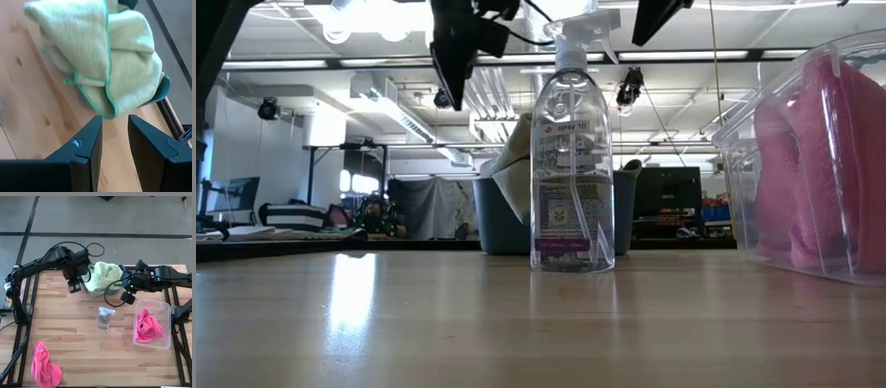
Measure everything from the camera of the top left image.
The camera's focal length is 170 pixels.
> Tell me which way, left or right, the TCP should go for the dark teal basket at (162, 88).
My answer: right.
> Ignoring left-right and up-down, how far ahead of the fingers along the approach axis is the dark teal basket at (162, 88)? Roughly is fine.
0.24 m ahead.
